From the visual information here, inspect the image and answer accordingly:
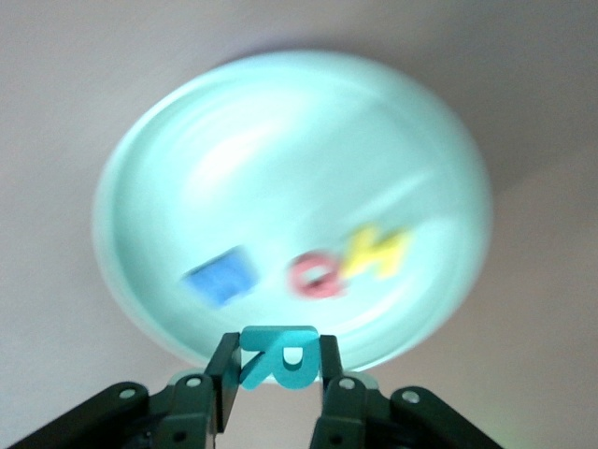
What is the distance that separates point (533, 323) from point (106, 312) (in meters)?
0.30

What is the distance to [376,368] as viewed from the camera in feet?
0.89

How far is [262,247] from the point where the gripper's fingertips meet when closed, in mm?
72

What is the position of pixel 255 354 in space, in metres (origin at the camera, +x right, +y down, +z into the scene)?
(-0.020, 0.055, 0.158)

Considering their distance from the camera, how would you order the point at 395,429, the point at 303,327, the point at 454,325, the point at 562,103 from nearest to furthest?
1. the point at 395,429
2. the point at 303,327
3. the point at 562,103
4. the point at 454,325

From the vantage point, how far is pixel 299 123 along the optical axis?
0.18 meters

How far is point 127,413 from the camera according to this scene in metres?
0.10

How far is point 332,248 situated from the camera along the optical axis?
212 millimetres

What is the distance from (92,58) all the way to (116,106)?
22mm

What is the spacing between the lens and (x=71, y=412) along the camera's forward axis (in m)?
0.10

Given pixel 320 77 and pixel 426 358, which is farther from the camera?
pixel 426 358

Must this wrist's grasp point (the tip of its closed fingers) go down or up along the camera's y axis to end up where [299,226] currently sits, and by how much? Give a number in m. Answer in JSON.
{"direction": "up", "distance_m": 0.063}

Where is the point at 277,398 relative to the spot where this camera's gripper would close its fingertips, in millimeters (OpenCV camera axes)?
(-10, 74, 127)

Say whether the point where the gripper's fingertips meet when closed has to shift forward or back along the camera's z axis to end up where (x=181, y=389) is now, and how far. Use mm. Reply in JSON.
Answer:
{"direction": "back", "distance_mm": 51}

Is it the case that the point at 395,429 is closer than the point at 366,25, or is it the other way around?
the point at 395,429

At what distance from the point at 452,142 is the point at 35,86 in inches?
8.25

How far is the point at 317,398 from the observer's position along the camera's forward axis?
0.29 metres

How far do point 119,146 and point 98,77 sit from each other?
0.03 m

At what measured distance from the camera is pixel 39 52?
16.7 cm

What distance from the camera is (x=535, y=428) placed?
12.03 inches

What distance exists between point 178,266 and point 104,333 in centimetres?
9.2

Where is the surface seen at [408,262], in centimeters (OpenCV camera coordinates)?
(6.2, 2.0, 21.0)

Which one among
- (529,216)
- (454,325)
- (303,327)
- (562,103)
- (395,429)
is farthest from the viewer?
(454,325)

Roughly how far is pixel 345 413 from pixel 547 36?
7.25 inches

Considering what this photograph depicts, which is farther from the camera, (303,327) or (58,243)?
(58,243)

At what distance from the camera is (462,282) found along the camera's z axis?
0.23 m

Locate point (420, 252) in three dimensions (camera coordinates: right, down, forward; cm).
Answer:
(6.7, 1.3, 20.5)
